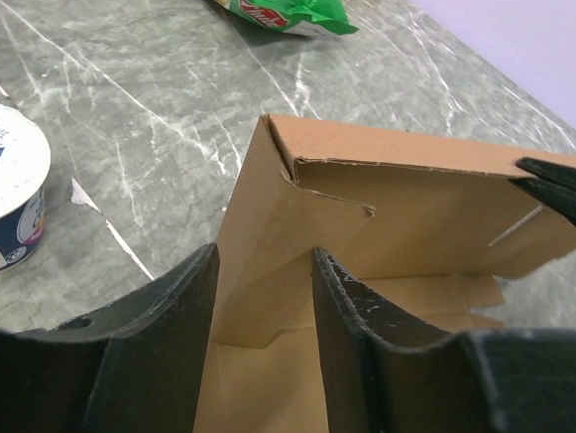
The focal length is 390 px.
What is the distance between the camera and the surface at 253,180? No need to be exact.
14 cm
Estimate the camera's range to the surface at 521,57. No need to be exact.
59 cm
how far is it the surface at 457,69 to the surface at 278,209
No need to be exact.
51 cm
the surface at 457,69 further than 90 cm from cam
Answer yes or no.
no
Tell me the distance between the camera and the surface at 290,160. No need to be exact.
12 cm
